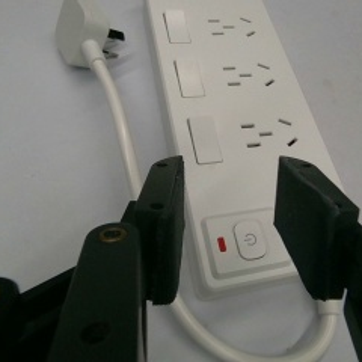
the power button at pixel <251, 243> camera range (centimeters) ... 15
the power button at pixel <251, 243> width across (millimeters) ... 12
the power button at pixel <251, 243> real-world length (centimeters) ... 2
